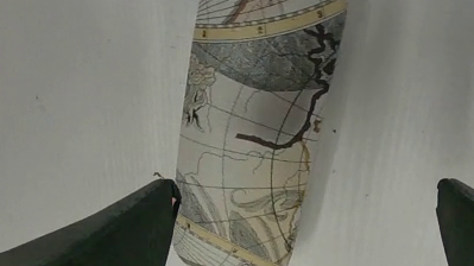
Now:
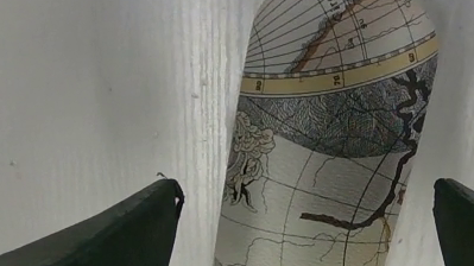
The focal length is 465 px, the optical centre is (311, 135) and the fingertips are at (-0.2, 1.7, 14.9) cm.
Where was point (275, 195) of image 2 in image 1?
[216, 118]
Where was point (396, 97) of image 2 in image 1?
[307, 45]
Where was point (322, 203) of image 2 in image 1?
[252, 126]
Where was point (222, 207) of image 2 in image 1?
[181, 127]
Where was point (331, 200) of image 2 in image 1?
[259, 125]
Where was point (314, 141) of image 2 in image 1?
[244, 77]
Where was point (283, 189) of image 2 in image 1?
[222, 114]
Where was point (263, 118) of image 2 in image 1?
[207, 58]
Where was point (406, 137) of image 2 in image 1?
[318, 77]
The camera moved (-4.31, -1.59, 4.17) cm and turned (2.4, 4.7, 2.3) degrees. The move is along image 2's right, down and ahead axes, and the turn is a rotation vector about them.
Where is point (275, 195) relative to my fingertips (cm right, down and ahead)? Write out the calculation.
Match in image 1: (216, 118)
Lens distortion: small
Without the rotation = (216, 118) rotated by (-2.4, -4.7, -2.3) degrees = (175, 142)
Shift in x = 175 - 275 = -100 px
Pixels from centre = 175 - 311 = -136 px
Depth = (focal length * move right - pixels from centre * move ahead) / shift = (465 * (-4.31) - (-136) * 4.17) / (-100) = (-2004.15 - (-567.12)) / (-100) = -1437.03 / (-100) = 14.4 cm
Right of the camera = (x - centre x) * depth / focal length = (275 - 311) * 14.4 / 465 = -1.1 cm
Down from the camera = (y - centre y) * depth / focal length = (195 - 135) * 14.4 / 465 = 1.9 cm
From the fingertips = (right, down, depth) - fingertips = (-1.1, 1.9, 14.4) - (-0.2, 1.7, 14.9) = (-0.9, 0.2, -0.5) cm
Is that point where the fingertips would close? yes
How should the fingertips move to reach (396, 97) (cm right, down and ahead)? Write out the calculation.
Match in image 1: (307, 45)
Lens distortion: small
Without the rotation = (307, 45) rotated by (-2.4, -4.7, -2.3) degrees = (266, 66)
Shift in x = 266 - 396 = -130 px
Pixels from centre = 266 - 311 = -45 px
Depth = (focal length * move right - pixels from centre * move ahead) / shift = (465 * (-4.31) - (-45) * 4.17) / (-130) = (-2004.15 - (-187.65)) / (-130) = -1816.5 / (-130) = 14.0 cm
Right of the camera = (x - centre x) * depth / focal length = (396 - 311) * 14.0 / 465 = 2.6 cm
Down from the camera = (y - centre y) * depth / focal length = (97 - 135) * 14.0 / 465 = -1.1 cm
From the fingertips = (right, down, depth) - fingertips = (2.6, -1.1, 14.0) - (-0.2, 1.7, 14.9) = (2.8, -2.8, -0.9) cm
Is that point where the fingertips would close? no
